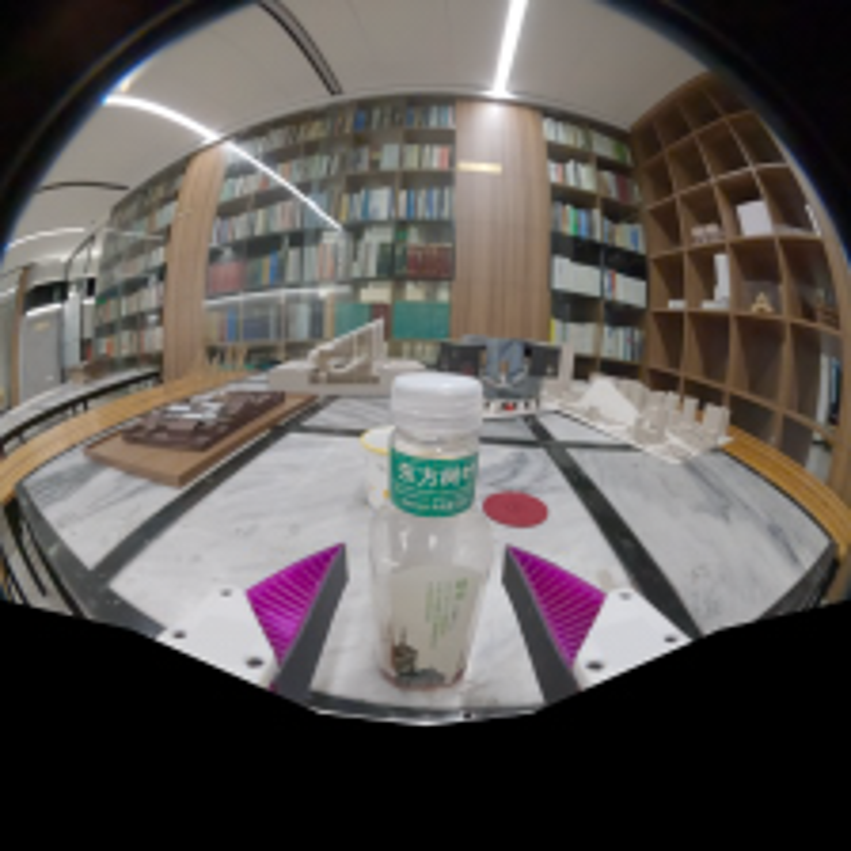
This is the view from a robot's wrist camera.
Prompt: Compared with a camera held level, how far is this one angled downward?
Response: 17 degrees

